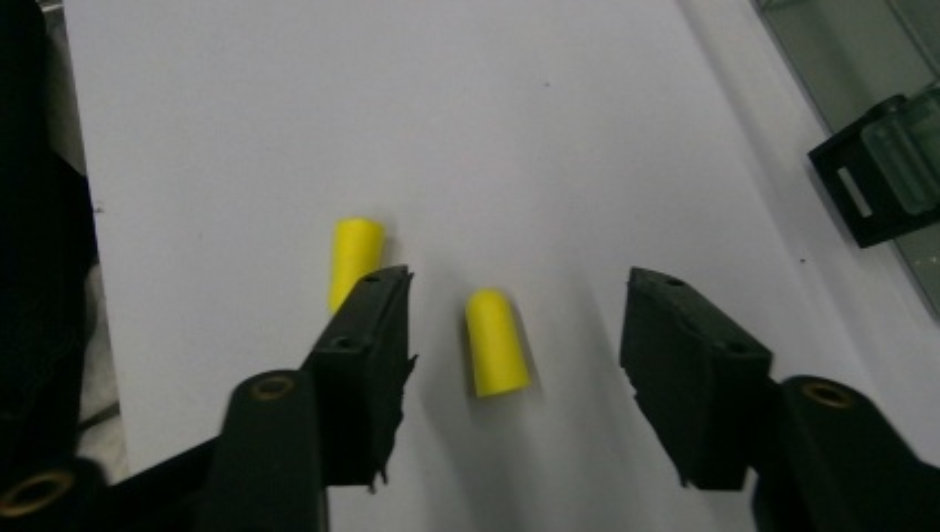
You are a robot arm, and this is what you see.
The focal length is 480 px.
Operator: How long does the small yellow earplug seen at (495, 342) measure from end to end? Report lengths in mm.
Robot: 25
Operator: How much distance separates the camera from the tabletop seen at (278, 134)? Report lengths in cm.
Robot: 14
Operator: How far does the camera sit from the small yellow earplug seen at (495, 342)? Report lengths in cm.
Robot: 11
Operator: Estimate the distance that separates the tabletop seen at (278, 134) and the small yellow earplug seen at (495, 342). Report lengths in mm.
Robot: 85
